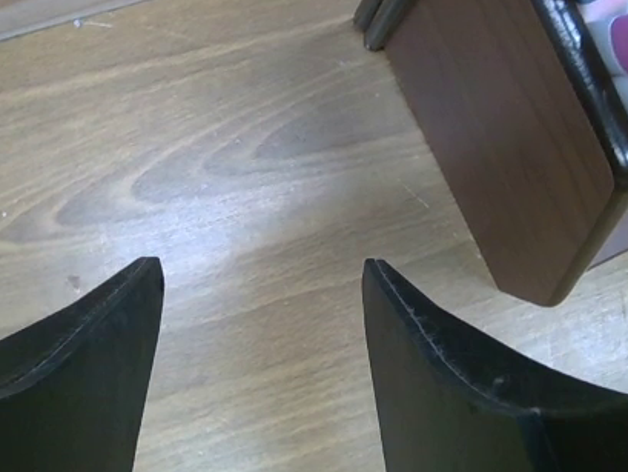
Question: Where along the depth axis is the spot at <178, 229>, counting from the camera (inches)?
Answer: Approx. 10.4 inches

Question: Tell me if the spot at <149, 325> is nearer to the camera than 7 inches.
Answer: Yes

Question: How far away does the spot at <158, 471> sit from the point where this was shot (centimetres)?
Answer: Approx. 26.5 centimetres

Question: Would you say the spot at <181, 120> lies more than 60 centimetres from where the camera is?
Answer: No

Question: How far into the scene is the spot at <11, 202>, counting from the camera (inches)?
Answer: Approx. 10.3 inches

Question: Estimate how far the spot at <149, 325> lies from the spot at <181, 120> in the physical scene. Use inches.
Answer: Approx. 5.8 inches

